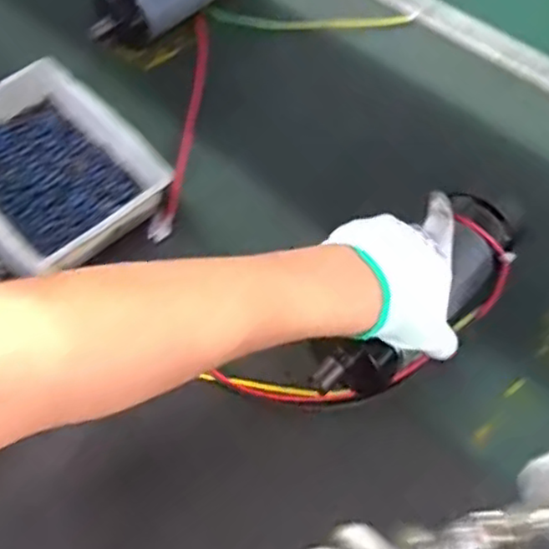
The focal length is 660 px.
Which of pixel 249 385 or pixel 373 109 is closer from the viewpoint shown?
pixel 249 385

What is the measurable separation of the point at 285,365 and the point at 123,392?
0.236 metres

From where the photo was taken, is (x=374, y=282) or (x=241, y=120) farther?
(x=241, y=120)

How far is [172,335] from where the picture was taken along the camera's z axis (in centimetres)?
33.7

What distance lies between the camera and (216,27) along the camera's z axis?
74.4cm

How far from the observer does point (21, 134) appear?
61.5 centimetres

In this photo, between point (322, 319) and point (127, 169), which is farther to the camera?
point (127, 169)

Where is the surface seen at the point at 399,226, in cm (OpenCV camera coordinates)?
(8.7, -3.5, 47.1)

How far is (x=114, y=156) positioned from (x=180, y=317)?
0.318 m

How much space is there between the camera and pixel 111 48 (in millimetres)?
717

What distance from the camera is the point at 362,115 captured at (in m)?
0.686

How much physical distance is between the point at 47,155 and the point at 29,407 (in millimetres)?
351

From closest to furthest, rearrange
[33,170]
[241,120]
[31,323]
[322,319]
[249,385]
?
[31,323] → [322,319] → [249,385] → [33,170] → [241,120]

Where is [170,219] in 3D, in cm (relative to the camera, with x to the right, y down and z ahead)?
(-9.6, -5.2, 59.8)

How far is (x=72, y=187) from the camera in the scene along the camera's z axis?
0.587 metres

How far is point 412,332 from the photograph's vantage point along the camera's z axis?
43.0 cm

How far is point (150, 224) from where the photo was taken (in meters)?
0.588

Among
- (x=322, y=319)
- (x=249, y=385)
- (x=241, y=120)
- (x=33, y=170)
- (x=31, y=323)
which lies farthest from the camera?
(x=241, y=120)

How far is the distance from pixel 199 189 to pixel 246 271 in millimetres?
282

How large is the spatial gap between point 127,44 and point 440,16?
0.377 m

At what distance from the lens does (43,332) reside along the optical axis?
302 mm

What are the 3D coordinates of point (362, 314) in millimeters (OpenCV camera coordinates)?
(50, 22, 387)

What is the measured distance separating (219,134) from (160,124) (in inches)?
10.45
